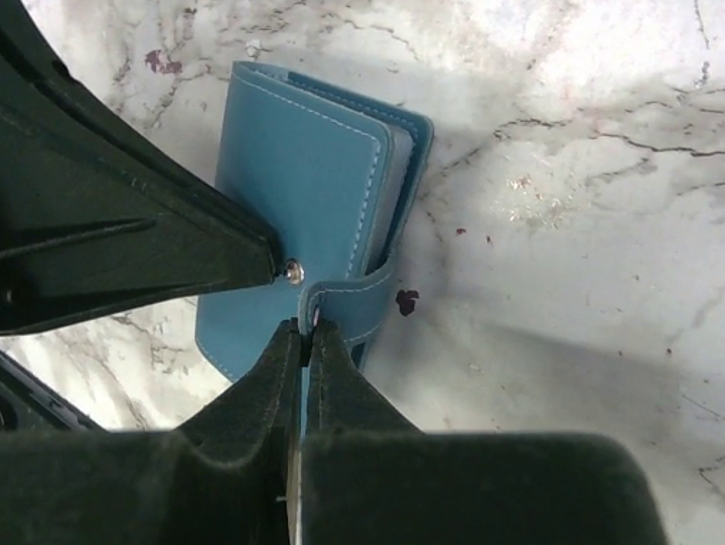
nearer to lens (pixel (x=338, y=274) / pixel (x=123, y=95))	pixel (x=338, y=274)
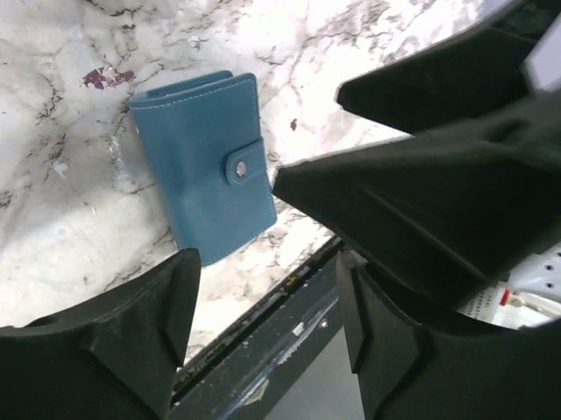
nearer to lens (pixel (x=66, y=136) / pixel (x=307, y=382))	pixel (x=66, y=136)
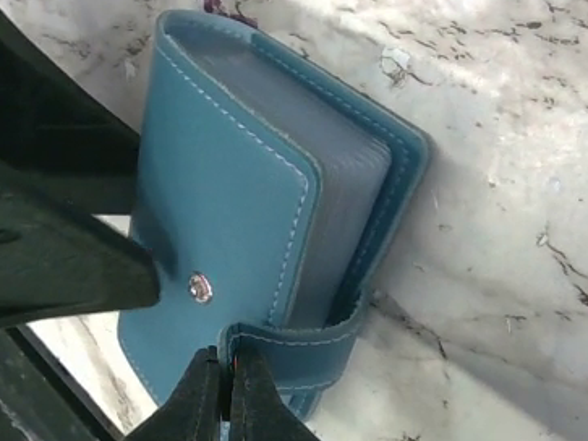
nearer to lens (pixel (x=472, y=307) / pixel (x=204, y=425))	pixel (x=204, y=425)
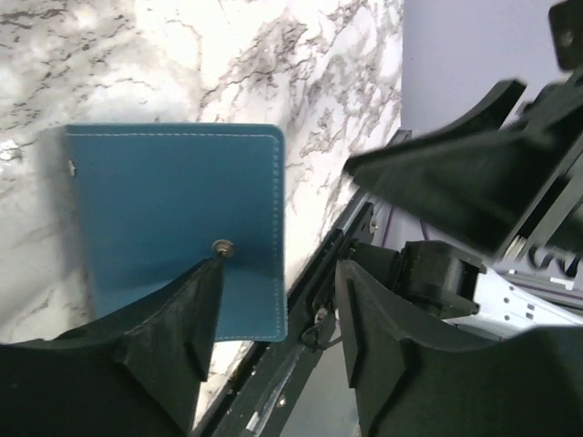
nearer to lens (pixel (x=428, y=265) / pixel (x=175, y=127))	pixel (x=175, y=127)
